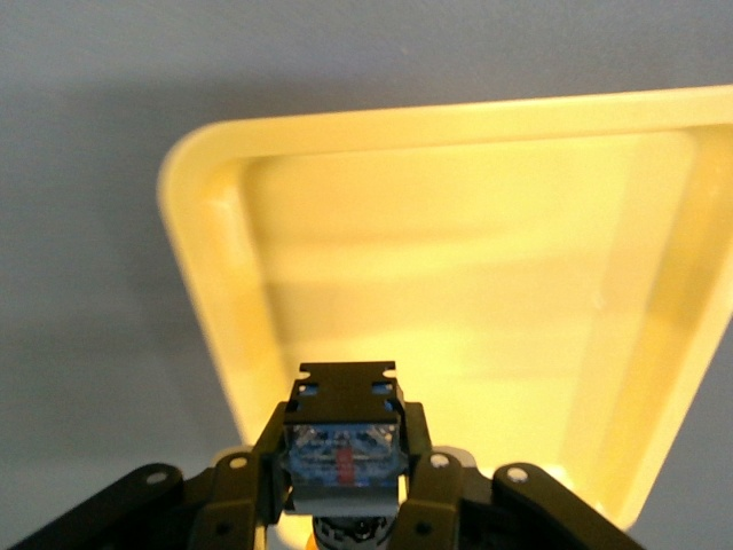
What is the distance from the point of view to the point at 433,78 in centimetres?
19.2

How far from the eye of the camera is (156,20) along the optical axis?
0.592 ft

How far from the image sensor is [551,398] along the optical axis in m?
0.296

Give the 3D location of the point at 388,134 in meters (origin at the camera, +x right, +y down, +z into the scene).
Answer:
(0.008, -0.057, 0.178)

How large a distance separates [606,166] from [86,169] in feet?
0.827

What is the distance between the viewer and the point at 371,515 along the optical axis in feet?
0.440

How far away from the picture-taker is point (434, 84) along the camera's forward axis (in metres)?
0.193

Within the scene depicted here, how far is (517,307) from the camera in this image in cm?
25.6

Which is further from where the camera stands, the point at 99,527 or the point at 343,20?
the point at 343,20

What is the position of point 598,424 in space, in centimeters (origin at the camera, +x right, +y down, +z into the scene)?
(16.2, 10.5, 31.1)

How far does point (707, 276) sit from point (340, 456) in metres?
0.206

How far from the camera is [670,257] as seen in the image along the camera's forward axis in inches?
9.30

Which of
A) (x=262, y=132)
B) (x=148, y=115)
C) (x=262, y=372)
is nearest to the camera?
(x=262, y=132)

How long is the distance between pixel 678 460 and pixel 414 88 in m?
0.344

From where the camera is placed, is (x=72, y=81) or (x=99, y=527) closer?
(x=99, y=527)

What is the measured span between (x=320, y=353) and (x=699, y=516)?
369mm

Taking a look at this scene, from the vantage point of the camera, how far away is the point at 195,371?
0.936 feet

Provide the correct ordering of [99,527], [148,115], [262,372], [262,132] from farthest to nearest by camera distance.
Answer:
[262,372] > [148,115] > [262,132] > [99,527]

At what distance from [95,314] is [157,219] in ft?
0.266

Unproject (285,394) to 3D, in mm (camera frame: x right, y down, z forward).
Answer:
(-53, 75, 281)

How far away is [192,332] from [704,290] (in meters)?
0.282

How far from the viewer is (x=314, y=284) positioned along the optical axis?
9.69 inches
